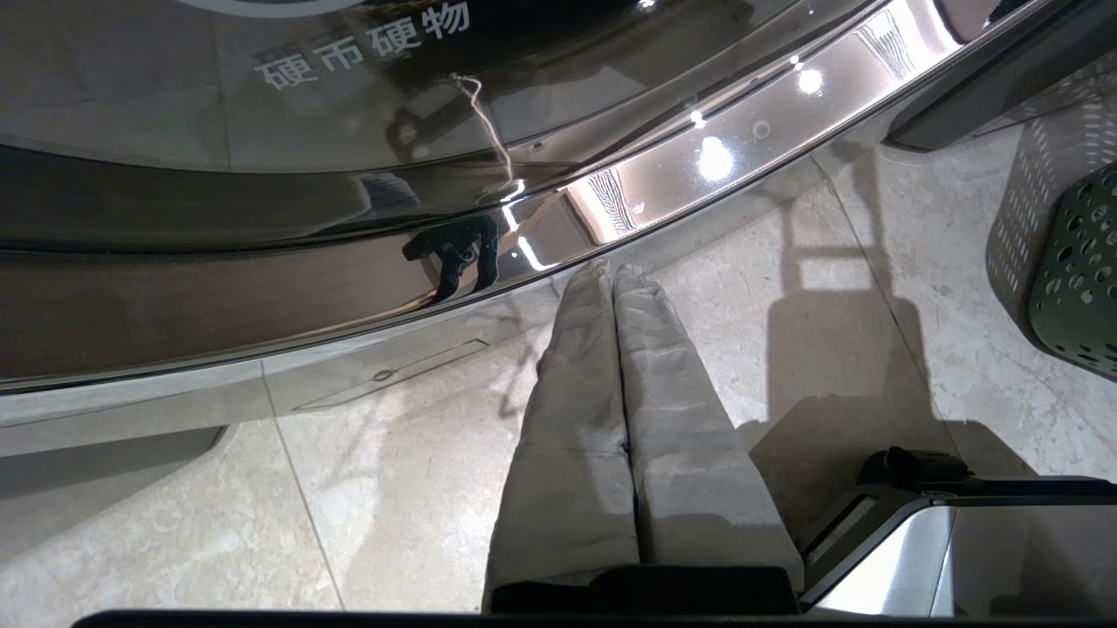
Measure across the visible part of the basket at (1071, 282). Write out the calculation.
Physical size ≈ 19.5 cm
Edges: (1071, 186), (1071, 362)
Apparent size = 362 - 186 = 176 px
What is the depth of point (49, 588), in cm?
60.5
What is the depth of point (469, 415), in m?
0.621
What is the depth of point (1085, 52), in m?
0.466
